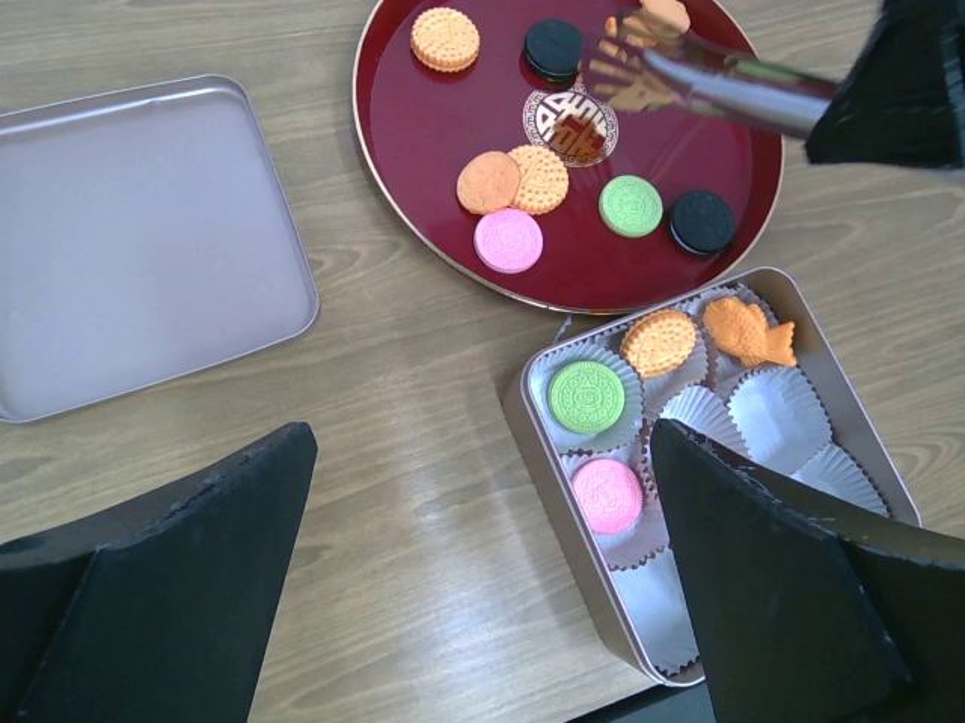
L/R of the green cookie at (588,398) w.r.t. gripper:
Right
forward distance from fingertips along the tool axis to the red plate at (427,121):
29.6 cm
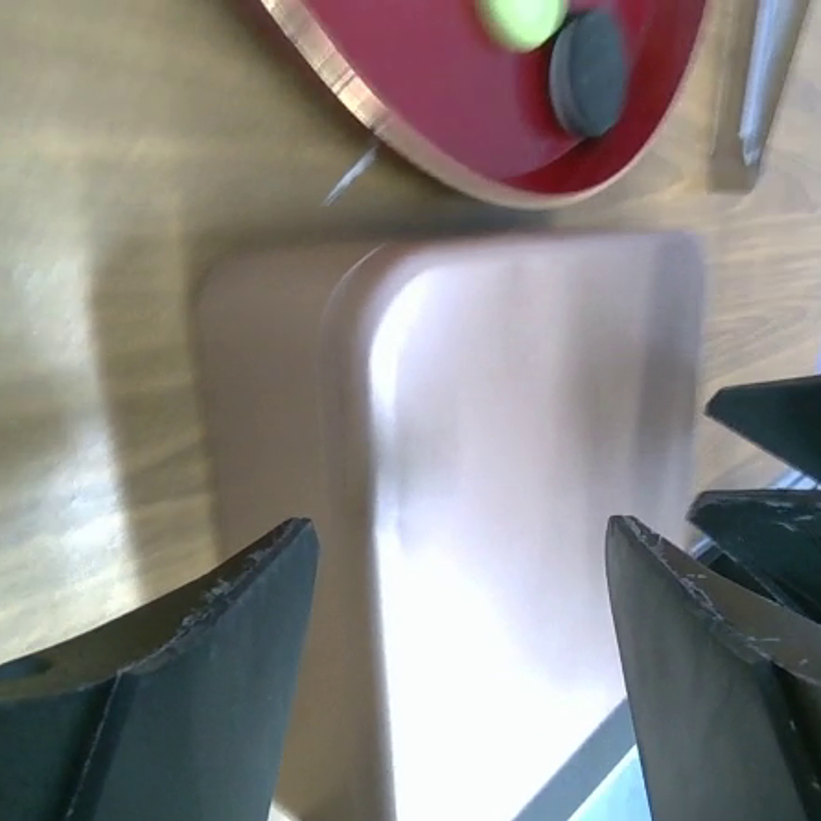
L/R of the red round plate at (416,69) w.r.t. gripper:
Left
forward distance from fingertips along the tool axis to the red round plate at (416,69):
15.3 cm
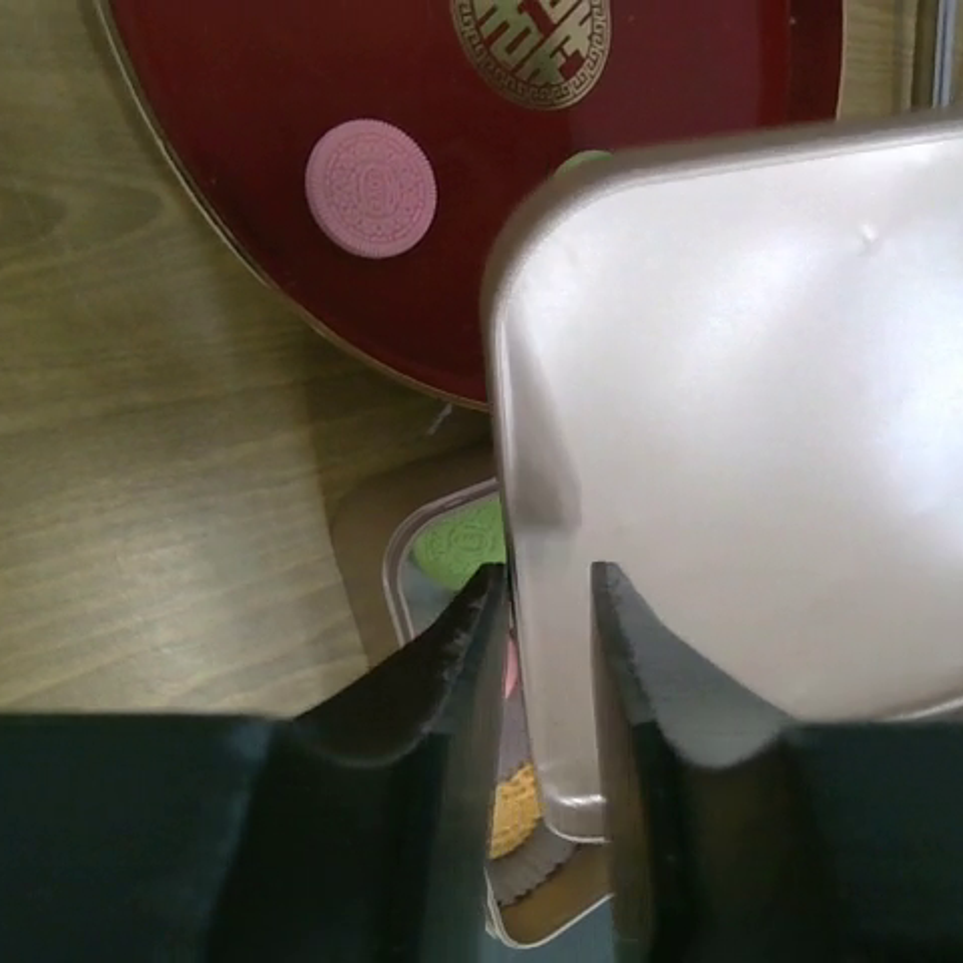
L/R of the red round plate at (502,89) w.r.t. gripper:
Left
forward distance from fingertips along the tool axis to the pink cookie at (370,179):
16.8 cm
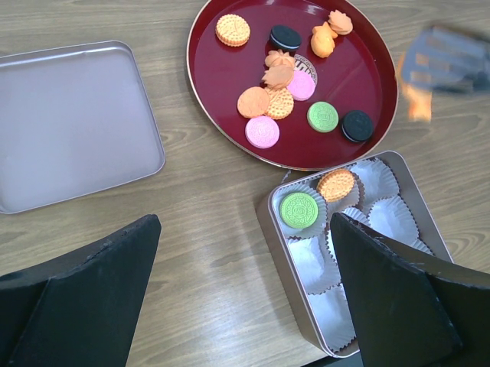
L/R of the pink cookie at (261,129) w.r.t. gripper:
Right
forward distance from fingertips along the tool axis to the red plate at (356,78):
32.3 cm
